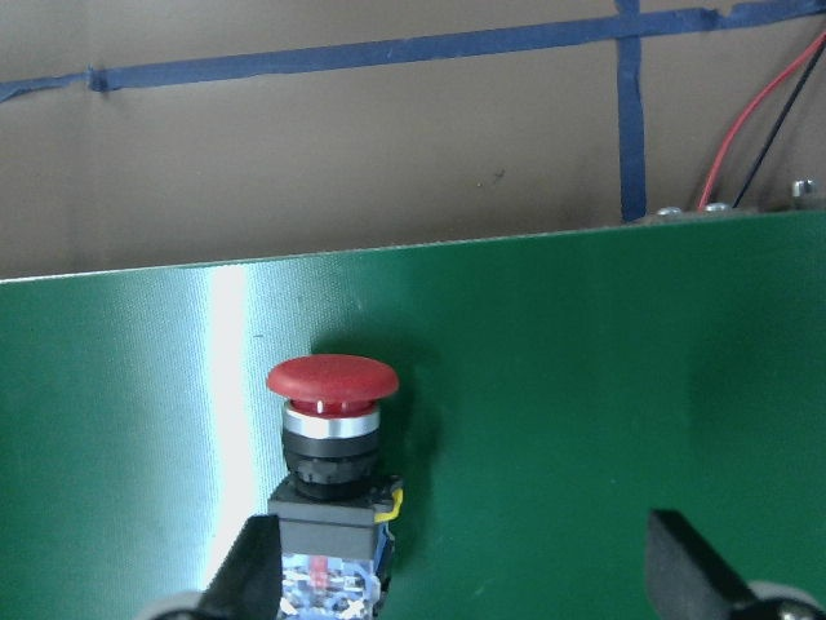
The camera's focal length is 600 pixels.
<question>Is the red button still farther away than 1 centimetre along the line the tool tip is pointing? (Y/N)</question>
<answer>Y</answer>
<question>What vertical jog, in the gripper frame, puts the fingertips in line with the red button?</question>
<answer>up 3.5 centimetres</answer>
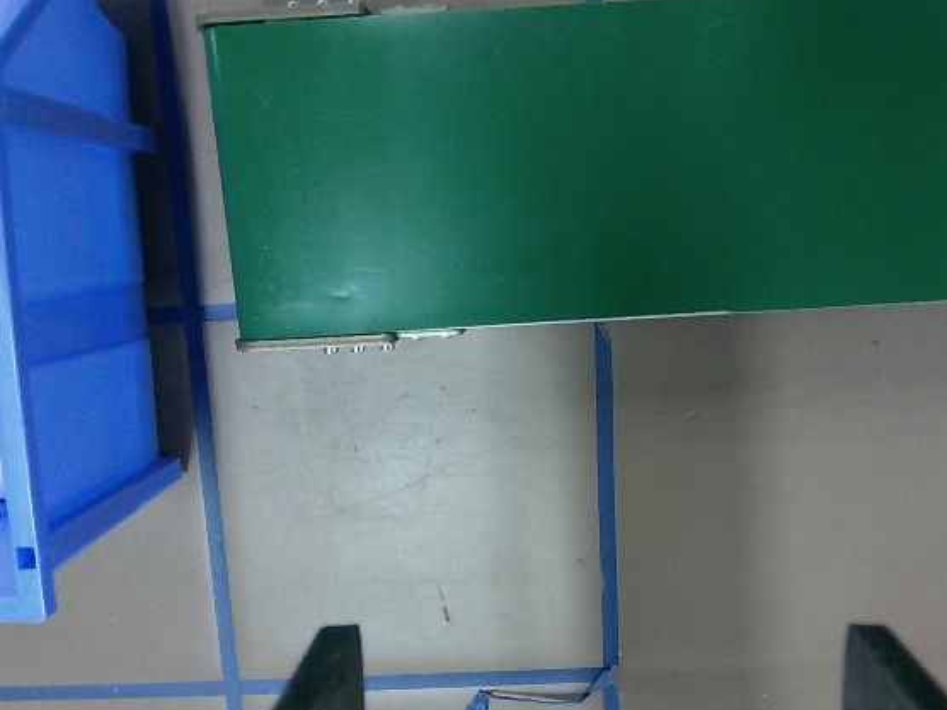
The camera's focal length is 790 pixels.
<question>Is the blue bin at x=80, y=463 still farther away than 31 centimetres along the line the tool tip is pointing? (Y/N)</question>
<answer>N</answer>
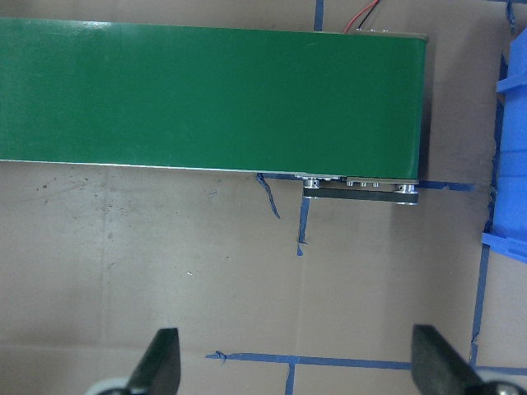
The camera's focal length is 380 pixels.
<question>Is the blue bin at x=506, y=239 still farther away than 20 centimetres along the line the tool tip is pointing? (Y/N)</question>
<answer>Y</answer>
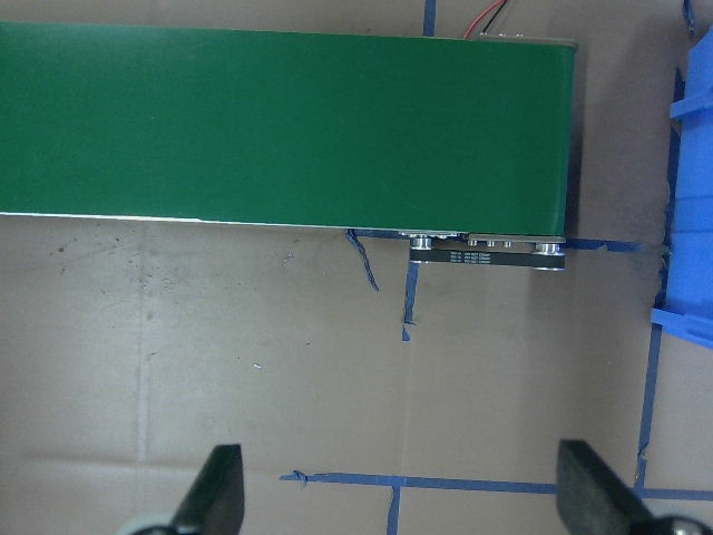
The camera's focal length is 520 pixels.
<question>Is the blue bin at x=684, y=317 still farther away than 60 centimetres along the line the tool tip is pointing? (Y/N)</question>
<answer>N</answer>
